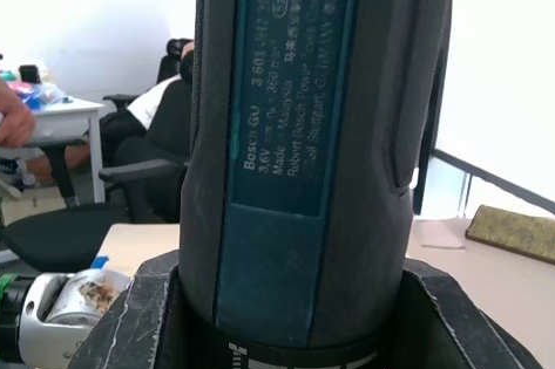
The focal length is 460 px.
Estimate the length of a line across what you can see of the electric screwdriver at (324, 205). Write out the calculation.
Actual size ≈ 3.4 cm
Edge pixels: (182, 195), (411, 212)
Apparent size = √((411 - 182)² + (212 - 195)²) = 230 px
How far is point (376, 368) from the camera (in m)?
0.078
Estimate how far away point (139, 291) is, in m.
0.072
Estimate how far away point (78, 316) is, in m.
0.267
